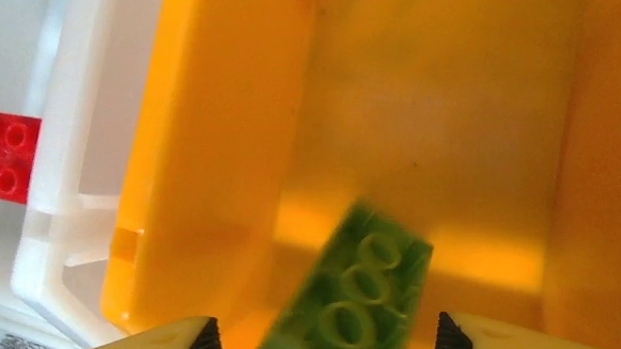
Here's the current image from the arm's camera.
<question>Suppose you trimmed away the right half of the picture. Would most of the white container near (41, 28) remain?</question>
<answer>yes</answer>
<question>Which vertical edge of the frame is not the closest one to the white container near (41, 28), right or left?</question>
<answer>right</answer>
